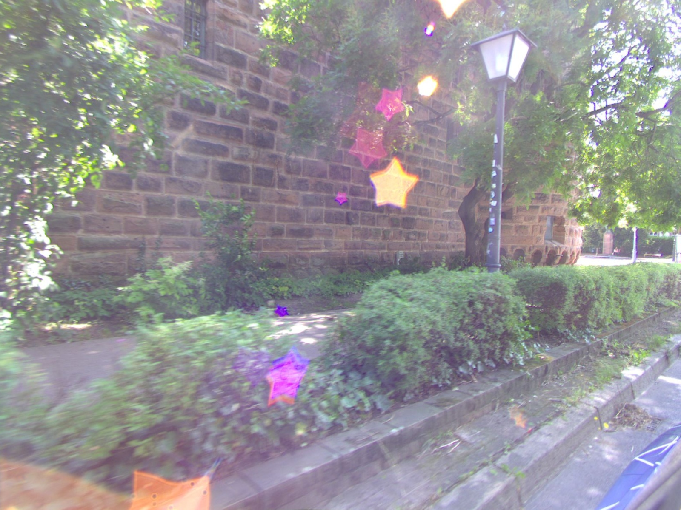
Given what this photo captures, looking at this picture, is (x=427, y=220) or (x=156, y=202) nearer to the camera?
(x=156, y=202)

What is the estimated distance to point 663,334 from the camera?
274 inches

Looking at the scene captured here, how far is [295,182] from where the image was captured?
35.1ft

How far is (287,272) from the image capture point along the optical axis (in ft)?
34.1

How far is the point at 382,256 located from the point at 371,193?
76.7 inches

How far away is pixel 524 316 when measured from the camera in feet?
19.3

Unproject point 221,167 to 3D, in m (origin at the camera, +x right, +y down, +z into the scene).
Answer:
(-2.63, -1.85, 9.09)

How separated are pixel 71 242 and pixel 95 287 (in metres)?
0.87

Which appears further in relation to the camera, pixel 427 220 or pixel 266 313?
pixel 427 220

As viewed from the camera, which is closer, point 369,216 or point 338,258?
point 338,258

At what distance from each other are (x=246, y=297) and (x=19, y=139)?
391cm

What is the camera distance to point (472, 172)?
6.57 meters

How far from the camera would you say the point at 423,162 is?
48.3 feet

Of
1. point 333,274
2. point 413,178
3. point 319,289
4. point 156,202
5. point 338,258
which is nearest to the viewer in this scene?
point 156,202

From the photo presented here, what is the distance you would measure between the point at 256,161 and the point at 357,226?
3.87m

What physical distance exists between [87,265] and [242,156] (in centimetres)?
400

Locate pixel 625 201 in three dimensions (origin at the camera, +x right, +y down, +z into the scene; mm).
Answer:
(8128, -1474, 12741)

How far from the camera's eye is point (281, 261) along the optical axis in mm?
10446

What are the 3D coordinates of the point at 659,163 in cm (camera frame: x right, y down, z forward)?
(640, -178, 900)

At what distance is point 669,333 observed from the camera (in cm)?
658

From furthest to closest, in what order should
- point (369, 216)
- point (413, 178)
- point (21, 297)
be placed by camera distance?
point (413, 178)
point (369, 216)
point (21, 297)

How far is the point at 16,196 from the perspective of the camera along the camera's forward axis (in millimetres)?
4787

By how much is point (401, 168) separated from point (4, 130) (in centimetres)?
1106
